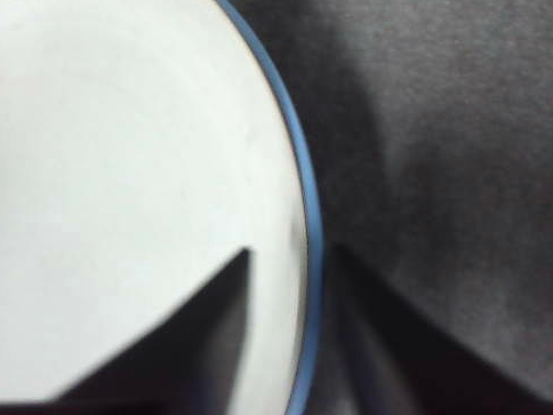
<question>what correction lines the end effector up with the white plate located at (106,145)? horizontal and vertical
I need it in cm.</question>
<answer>Left 6 centimetres and up 1 centimetre.</answer>
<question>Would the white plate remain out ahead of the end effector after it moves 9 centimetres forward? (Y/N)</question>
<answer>N.</answer>
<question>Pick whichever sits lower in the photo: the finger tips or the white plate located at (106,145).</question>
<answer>In the photo, the finger tips appear lower than the white plate located at (106,145).</answer>
